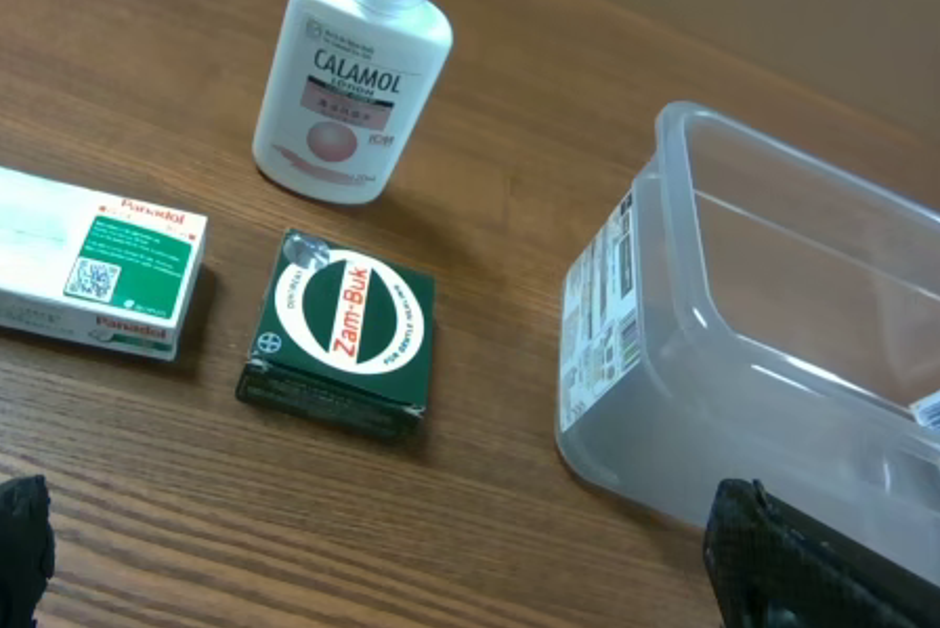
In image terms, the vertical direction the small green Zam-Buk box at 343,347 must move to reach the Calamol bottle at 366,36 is up.
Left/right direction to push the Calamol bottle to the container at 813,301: right.
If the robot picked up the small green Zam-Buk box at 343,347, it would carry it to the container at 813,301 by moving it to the right in the frame.
